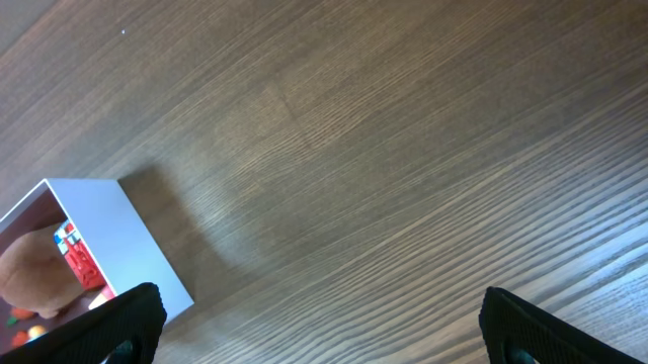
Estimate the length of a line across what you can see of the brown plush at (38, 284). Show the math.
Real span ≈ 10.3 cm
Opposite edges: (19, 238), (52, 317)
Span in the image = √((52 - 19)² + (317 - 238)²) = 86 px
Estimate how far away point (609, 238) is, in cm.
30.7
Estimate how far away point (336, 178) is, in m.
0.36
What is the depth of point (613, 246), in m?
0.31
